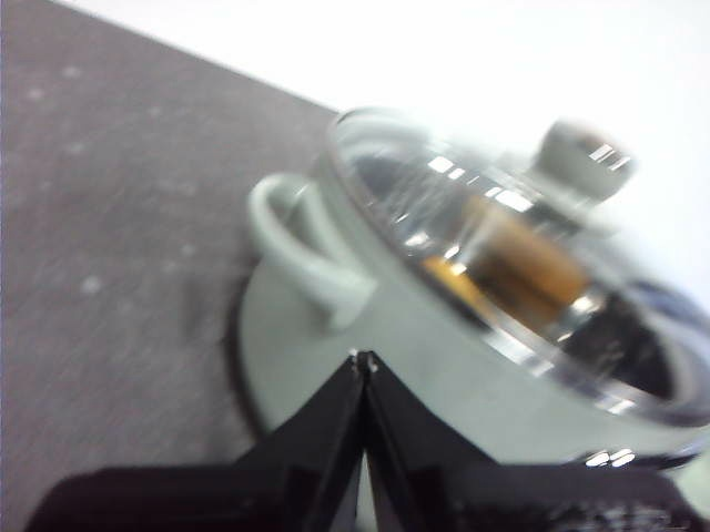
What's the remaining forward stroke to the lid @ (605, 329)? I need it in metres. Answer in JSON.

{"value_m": 0.179}

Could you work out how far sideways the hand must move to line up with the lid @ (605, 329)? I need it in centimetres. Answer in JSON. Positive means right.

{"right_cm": 15.7}

